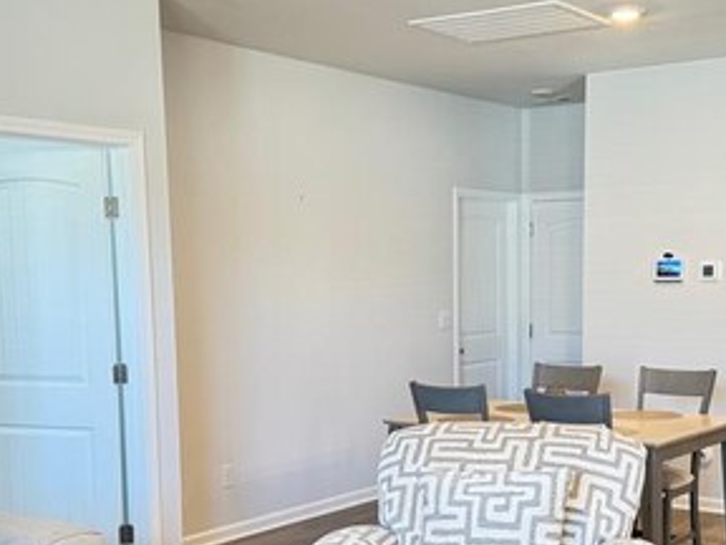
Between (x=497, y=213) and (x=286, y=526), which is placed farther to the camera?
(x=497, y=213)

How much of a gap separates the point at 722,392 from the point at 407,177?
2376 mm

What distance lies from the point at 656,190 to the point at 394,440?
3.58 m

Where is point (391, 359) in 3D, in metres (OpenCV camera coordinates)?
(0.19, 0.55, 7.02)

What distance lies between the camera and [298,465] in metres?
6.35

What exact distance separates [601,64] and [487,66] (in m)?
0.65

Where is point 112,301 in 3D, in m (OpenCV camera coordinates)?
(-1.04, 0.13, 4.71)

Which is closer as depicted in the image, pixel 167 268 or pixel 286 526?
pixel 167 268

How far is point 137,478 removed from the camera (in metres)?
4.67

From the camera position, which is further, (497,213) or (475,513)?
(497,213)

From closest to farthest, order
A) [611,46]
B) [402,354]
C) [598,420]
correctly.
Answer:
[598,420] → [611,46] → [402,354]

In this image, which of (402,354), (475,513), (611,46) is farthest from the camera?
(402,354)

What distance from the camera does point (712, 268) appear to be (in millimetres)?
6322

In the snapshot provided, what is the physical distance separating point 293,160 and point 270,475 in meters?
1.77

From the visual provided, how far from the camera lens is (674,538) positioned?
5628 mm

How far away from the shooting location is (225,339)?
5905 mm

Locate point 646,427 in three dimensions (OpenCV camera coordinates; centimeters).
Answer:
(126, 69, 483)

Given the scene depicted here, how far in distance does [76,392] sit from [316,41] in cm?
223

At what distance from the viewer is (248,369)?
6.03 metres

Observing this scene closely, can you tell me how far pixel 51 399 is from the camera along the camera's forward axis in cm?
482

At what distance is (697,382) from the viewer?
5.81 m

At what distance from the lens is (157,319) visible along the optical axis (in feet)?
15.6

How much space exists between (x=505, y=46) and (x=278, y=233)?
62.1 inches
